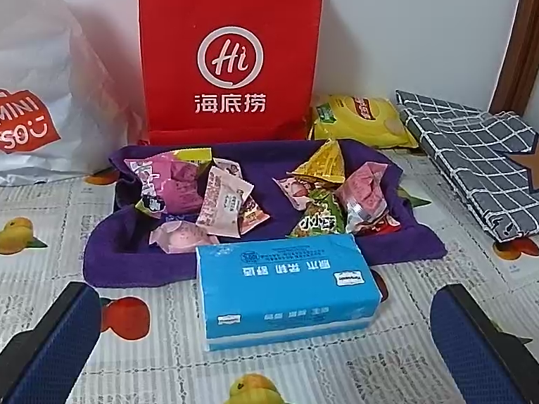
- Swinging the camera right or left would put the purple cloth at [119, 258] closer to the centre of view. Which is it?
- Left.
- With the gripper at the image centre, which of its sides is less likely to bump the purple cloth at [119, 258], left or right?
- Right.
